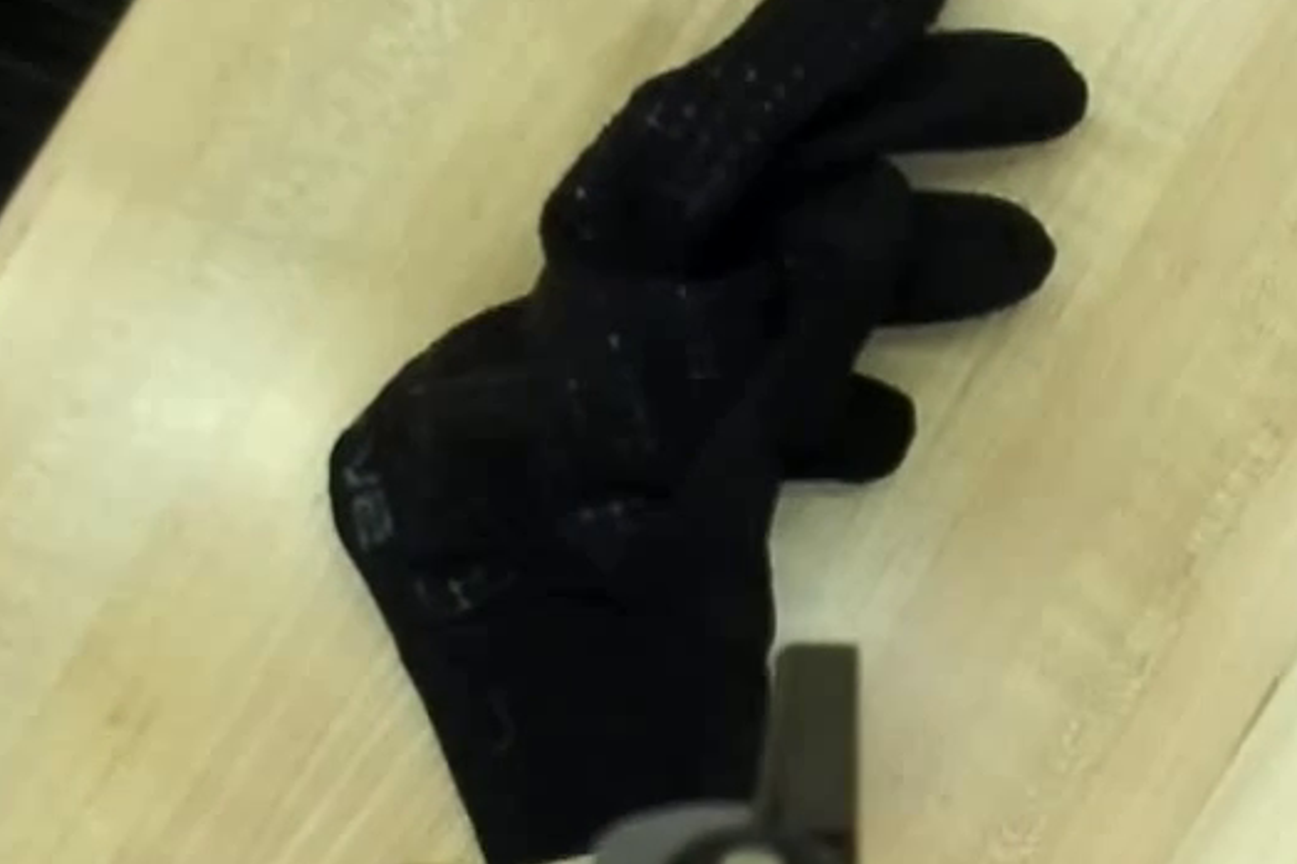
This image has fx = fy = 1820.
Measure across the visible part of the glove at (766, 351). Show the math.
True size ≈ 17.5 cm
Edge pixels: (439, 736), (1033, 38)
Apparent size = sqrt((1033 - 439)^2 + (736 - 38)^2) = 917 px
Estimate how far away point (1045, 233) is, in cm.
35.5
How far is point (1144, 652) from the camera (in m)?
0.376
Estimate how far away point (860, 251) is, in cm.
32.7
